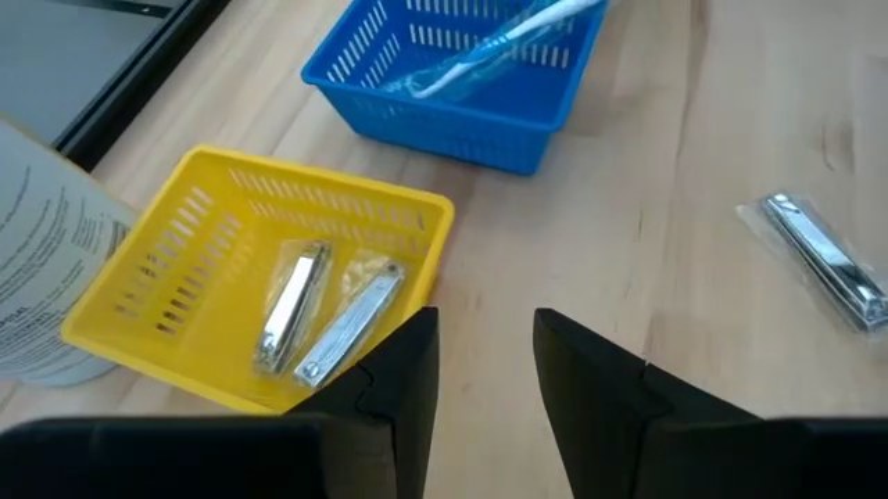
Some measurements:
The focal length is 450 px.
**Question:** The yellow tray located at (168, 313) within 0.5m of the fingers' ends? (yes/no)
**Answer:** Yes

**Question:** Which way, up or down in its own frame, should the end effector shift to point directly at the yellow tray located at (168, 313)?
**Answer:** Down

